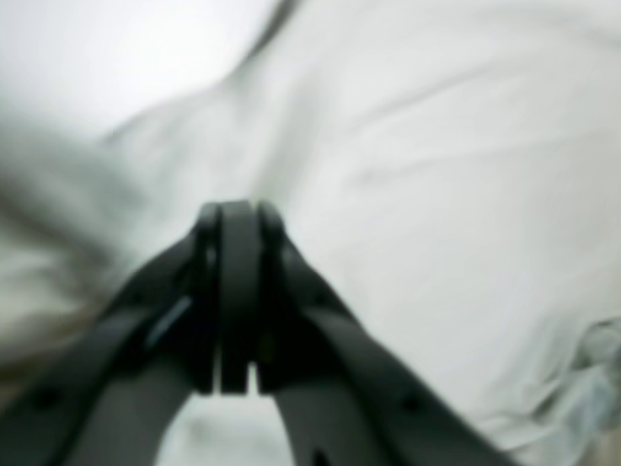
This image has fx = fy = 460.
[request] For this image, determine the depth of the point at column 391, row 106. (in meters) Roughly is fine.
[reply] The depth is 0.27 m.
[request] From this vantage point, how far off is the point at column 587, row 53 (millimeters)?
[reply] About 414 mm.
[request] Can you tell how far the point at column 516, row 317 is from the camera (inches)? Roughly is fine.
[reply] The camera is 14 in from the point at column 516, row 317.
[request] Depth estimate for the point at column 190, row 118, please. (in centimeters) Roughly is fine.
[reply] 19 cm or so.
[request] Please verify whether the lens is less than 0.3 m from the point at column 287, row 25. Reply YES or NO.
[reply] YES.
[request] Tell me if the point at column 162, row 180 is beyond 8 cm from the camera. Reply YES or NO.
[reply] YES.
